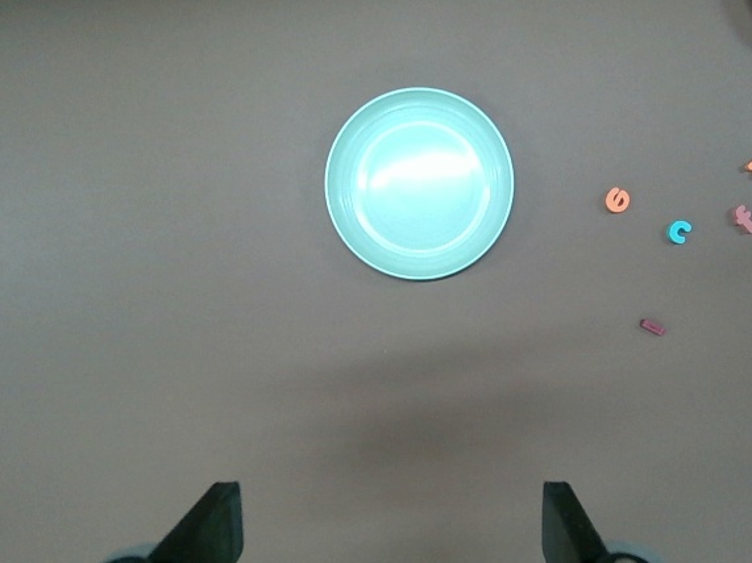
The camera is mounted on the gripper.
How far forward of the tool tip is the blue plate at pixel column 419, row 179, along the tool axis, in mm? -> 400 mm
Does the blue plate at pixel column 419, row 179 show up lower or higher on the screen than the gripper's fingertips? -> higher
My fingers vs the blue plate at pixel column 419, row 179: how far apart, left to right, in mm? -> 3 mm to the right
